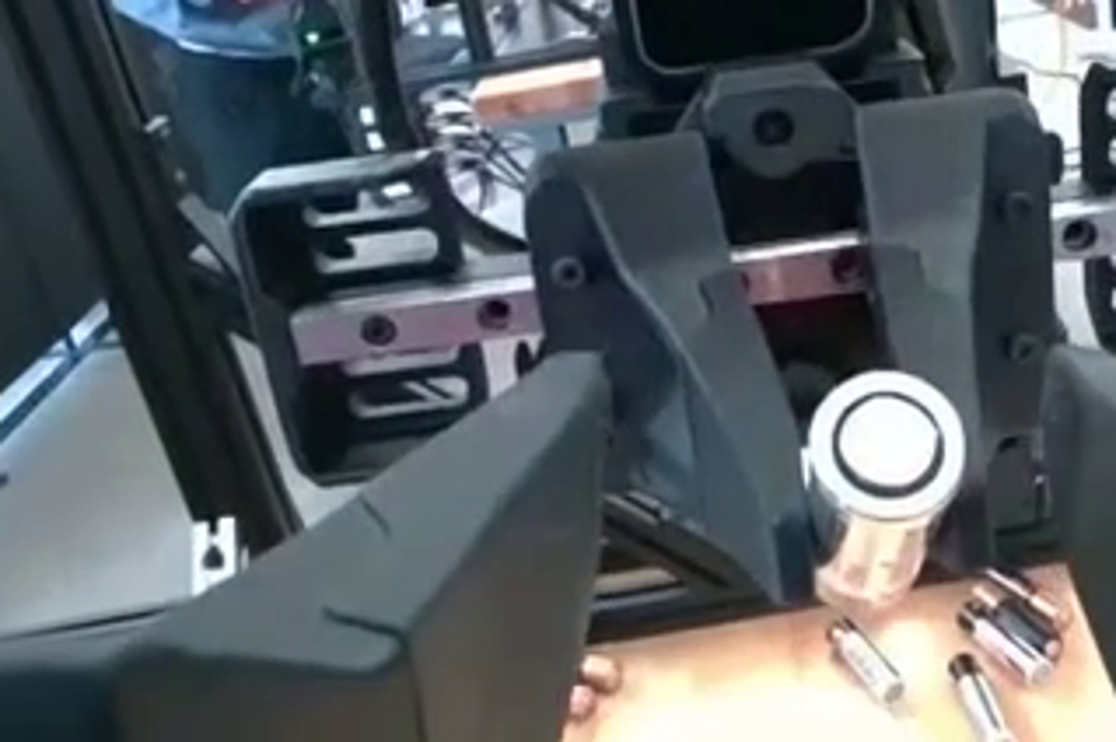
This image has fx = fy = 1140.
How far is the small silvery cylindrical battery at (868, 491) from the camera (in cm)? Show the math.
Real size ≈ 1.4 cm
Edge pixels: (809, 491), (956, 491)
Size in the image = 956 - 809 = 147 px
Distance from the camera = focal length * real size / size in the image = 1140 * 1.4 / 147 = 10.9 cm
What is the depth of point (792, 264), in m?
0.191
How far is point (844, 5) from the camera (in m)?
0.204
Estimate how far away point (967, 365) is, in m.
0.143
